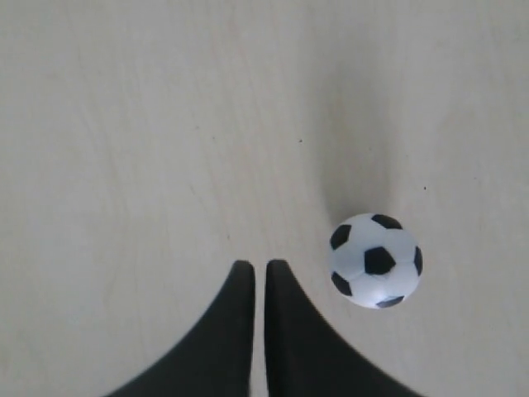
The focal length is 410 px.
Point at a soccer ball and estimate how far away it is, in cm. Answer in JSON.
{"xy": [375, 255], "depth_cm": 13.9}
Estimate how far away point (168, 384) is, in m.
0.06
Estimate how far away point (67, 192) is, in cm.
17.6
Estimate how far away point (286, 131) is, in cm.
16.8
